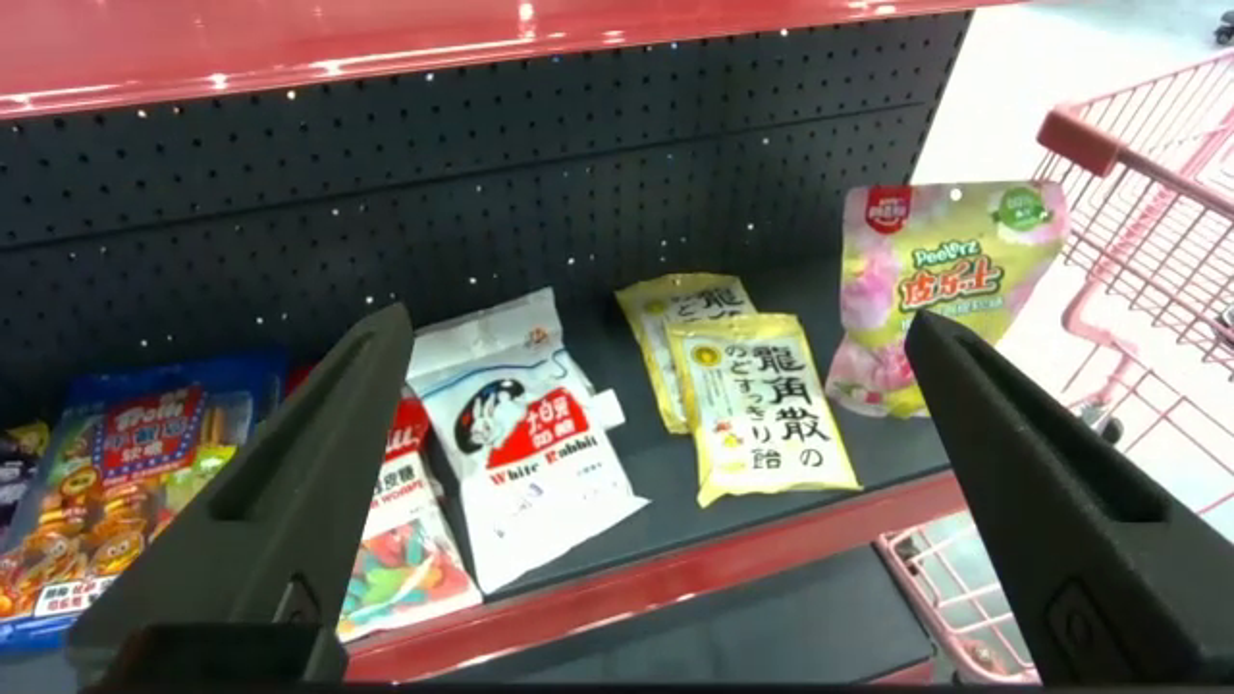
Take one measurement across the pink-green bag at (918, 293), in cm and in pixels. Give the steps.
Physical span ≈ 15.5 cm
Edges: (838, 286), (1024, 304)
Span in pixels = √((1024 − 838)² + (304 − 286)²) = 187 px
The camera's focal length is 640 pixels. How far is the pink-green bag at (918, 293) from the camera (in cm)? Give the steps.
Depth = focal length × physical span ÷ span in pixels = 640 × 15.5 ÷ 187 = 53.0 cm
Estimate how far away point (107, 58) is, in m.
0.150
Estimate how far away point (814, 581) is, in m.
0.857
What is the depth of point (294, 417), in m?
0.095
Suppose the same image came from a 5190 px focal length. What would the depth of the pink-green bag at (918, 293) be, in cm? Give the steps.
Depth = focal length × physical span ÷ span in pixels = 5190 × 15.5 ÷ 187 = 430.2 cm
